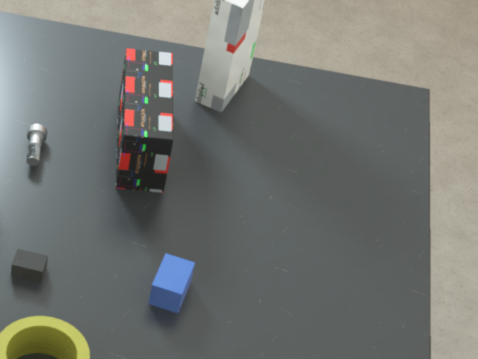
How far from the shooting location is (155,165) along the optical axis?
1.90 metres

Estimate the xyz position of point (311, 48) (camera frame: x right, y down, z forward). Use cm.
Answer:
(16.4, -29.3, 351.1)

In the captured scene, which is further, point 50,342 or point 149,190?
point 149,190

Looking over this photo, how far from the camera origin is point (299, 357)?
1.79 meters

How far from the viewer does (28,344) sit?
67.49 inches

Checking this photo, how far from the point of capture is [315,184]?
198.9 cm

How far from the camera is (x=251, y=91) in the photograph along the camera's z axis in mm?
2095

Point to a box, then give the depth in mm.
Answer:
(145, 120), 1886 mm

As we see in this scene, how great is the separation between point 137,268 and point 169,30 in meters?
1.69

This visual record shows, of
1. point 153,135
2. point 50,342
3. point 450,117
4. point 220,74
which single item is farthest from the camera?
point 450,117

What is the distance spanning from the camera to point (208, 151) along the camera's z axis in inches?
78.74

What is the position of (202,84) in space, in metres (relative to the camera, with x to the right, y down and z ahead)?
(-0.047, -0.124, 2.038)

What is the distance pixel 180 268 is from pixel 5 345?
0.24 m

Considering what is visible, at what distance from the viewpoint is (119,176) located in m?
1.91

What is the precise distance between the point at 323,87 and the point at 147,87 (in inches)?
11.83

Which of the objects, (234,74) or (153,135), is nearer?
(153,135)

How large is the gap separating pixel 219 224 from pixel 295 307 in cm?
15.1

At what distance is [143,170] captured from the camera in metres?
1.91
